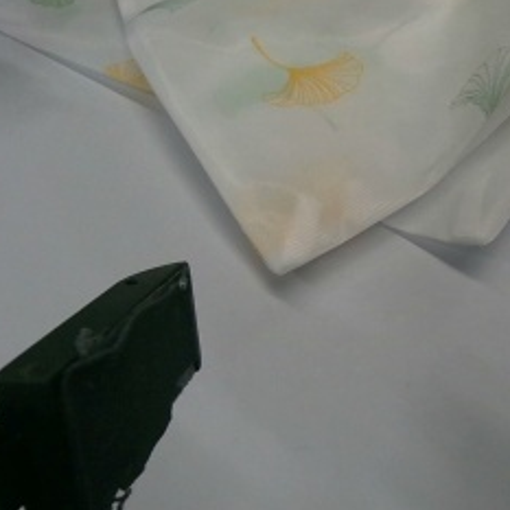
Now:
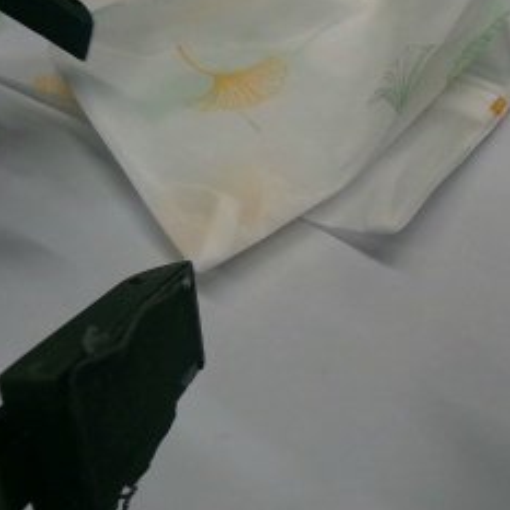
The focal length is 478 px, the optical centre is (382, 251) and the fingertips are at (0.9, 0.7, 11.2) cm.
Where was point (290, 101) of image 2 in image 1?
[367, 100]
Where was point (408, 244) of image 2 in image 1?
[495, 256]
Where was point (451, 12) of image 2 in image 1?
out of view
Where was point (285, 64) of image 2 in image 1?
[361, 61]
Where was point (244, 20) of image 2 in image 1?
[319, 14]
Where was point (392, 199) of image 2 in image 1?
[480, 209]
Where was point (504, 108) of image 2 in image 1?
out of view
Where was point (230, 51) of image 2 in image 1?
[305, 45]
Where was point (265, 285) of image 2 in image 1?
[345, 292]
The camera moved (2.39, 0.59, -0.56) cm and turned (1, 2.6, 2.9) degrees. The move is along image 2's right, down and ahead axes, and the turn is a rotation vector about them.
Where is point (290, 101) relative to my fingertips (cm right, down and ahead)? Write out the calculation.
Same point in image 1: (367, 100)
Lens distortion: small
With the camera's turn undone = (367, 100) rotated by (-1, -2.6, -2.9) degrees = (338, 110)
Disparity in x = 338 - 290 = 48 px
Pixels from centre = 338 - 382 = -44 px
Depth = (focal length · move right - pixels from centre · move ahead) / disparity = (478 · 2.39 - (-44) · (-0.56)) / 48 = (1142.42 - 24.64) / 48 = 1117.78 / 48 = 23.3 cm
Right of the camera = (x - centre x) · depth / focal length = (290 - 382) · 23.3 / 478 = -4.5 cm
Down from the camera = (y - centre y) · depth / focal length = (101 - 251) · 23.3 / 478 = -7.3 cm
Offset = (right, down, depth) - fingertips = (-4.5, -7.3, 23.3) - (0.9, 0.7, 11.2) = (-5.4, -8.0, 12.1) cm
Would closing now pinch that exact spot? no
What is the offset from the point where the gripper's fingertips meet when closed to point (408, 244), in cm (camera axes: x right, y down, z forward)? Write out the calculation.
Same point in image 1: (495, 256)
Lens distortion: small
With the camera's turn undone = (495, 256) rotated by (-1, -2.6, -2.9) degrees = (473, 259)
Disparity in x = 473 - 408 = 65 px
Pixels from centre = 473 - 382 = 91 px
Depth = (focal length · move right - pixels from centre · move ahead) / disparity = (478 · 2.39 - 91 · (-0.56)) / 65 = (1142.42 - (-50.96)) / 65 = 1193.38 / 65 = 18.4 cm
Right of the camera = (x - centre x) · depth / focal length = (408 - 382) · 18.4 / 478 = 1.0 cm
Down from the camera = (y - centre y) · depth / focal length = (244 - 251) · 18.4 / 478 = -0.3 cm
Offset = (right, down, depth) - fingertips = (1.0, -0.3, 18.4) - (0.9, 0.7, 11.2) = (0.1, -1.0, 7.2) cm
Would closing now pinch that exact spot? no
